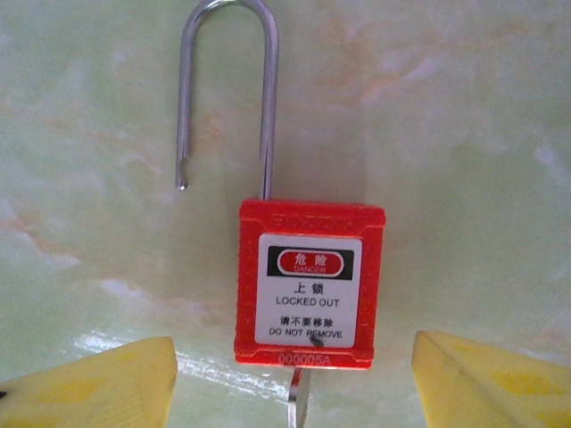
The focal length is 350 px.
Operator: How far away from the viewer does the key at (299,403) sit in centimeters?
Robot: 11.1
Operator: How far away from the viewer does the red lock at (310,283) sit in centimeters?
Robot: 9.3
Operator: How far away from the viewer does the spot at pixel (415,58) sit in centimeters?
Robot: 10.6
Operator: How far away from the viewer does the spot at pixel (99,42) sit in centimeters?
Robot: 10.3
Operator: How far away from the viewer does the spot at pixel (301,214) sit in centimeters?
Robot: 9.1
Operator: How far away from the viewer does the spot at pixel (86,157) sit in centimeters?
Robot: 10.8
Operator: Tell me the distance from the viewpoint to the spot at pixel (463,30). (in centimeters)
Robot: 10.5
